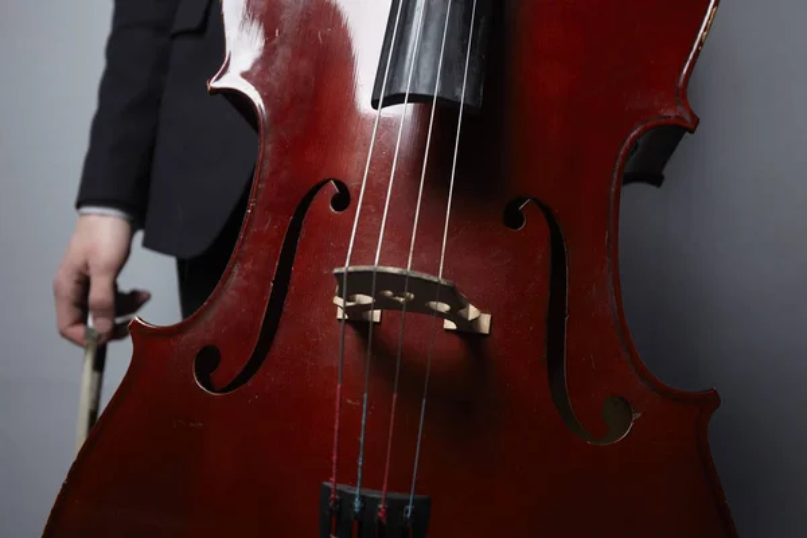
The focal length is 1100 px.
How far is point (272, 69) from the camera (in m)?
0.689
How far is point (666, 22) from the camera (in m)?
0.698
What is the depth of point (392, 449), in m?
0.615
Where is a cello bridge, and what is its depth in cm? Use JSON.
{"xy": [405, 297], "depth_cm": 61.5}
